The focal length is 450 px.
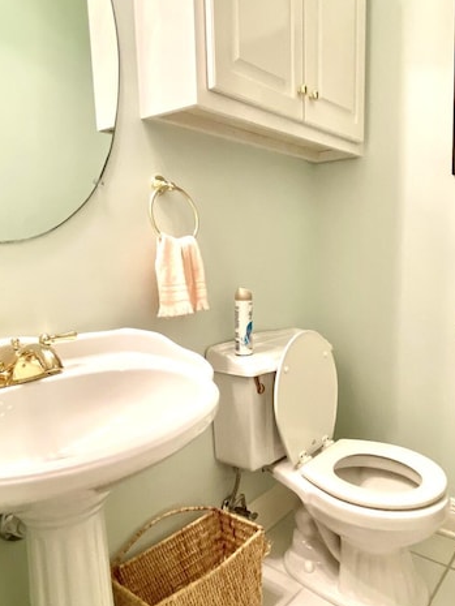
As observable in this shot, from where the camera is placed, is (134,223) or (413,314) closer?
(134,223)

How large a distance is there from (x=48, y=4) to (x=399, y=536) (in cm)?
156

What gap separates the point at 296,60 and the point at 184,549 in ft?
4.87

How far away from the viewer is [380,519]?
1.12 metres

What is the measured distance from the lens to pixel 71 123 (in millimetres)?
1134

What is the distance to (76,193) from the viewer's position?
114 centimetres

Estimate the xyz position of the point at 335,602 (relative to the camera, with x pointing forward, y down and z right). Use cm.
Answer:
(132, 93, 34)

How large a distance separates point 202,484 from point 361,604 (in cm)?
61

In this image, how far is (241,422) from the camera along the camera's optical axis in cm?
140

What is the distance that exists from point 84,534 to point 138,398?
0.93 ft

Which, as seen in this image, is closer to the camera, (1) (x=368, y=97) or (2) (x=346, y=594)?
(2) (x=346, y=594)

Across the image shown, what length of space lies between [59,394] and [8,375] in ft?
0.33

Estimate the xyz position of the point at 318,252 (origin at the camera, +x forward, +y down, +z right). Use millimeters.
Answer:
(1858, -213, 399)

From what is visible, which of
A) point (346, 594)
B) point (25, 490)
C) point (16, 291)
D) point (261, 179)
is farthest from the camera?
point (261, 179)

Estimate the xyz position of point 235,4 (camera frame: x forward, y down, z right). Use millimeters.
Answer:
(1136, -739, 30)

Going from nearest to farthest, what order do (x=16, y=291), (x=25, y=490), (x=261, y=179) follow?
(x=25, y=490) → (x=16, y=291) → (x=261, y=179)

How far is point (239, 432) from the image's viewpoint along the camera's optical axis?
55.5 inches

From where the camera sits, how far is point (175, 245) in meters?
1.22

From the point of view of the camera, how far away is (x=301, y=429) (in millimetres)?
1444

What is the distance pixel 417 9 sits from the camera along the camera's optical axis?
4.90 ft

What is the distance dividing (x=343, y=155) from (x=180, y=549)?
1461 millimetres

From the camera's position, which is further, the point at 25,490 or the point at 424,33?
the point at 424,33

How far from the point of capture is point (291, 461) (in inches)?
55.5
